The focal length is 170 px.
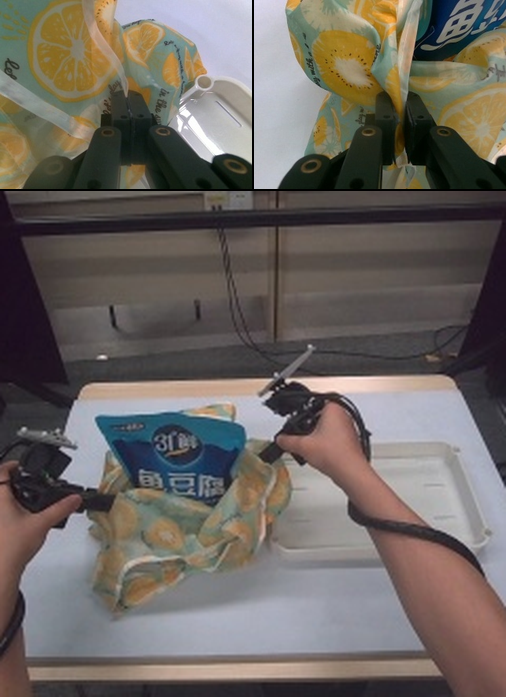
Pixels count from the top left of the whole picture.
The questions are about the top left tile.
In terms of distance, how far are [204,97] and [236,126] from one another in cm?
4.3

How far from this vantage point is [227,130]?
0.636 feet

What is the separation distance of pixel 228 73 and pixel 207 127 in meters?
0.07

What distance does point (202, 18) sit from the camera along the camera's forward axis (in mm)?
227

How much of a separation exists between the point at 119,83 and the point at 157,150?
0.07 metres

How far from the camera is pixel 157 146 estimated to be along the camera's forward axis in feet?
0.21

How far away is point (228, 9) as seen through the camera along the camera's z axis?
22.3cm

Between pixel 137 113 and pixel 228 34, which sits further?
pixel 228 34

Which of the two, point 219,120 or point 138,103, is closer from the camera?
point 138,103

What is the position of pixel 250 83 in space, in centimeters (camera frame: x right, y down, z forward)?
(13.8, -1.3, 20.3)

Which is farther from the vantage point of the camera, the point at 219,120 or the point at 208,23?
the point at 208,23

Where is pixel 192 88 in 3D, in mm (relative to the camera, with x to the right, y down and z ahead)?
(65, -6, 174)

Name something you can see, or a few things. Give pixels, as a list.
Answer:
- pale hem [109, 51]

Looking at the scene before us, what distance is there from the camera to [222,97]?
19.9 cm

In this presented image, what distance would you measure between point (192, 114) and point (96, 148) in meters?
0.17

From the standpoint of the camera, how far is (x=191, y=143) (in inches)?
7.75

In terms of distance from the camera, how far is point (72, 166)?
55 millimetres

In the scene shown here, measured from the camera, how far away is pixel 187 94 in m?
0.17
